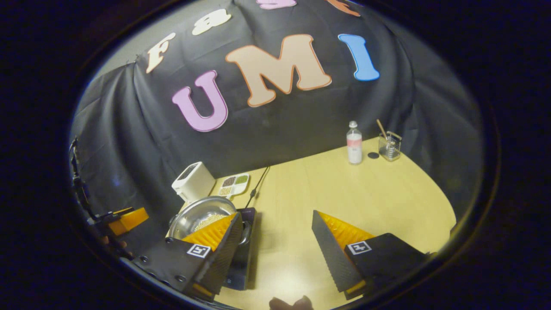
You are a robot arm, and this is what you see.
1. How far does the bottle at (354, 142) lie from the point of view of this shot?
Approximately 46.6 cm.
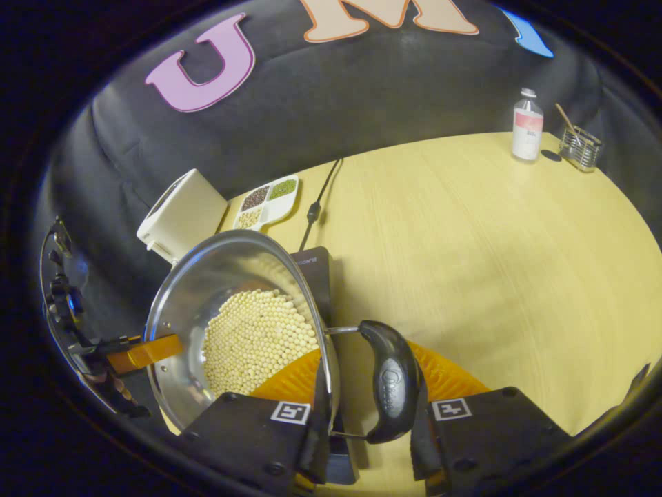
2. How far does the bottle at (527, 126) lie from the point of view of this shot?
Approximately 22.3 cm.
